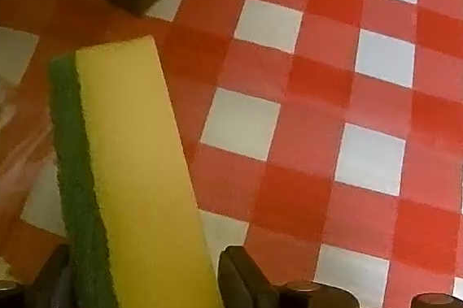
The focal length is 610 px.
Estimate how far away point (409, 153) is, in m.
0.240
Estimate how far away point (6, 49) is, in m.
0.267
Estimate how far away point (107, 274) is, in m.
0.126
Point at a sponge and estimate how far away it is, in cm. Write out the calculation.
Pixel: (148, 288)
Endpoints: (73, 259), (202, 227)
Size in the image = sqrt((202 - 73)**2 + (259 - 227)**2) = 133 px
Real size ~ 2.9 cm
Distance = focal length * real size / size in the image = 610 * 2.9 / 133 = 13.3 cm
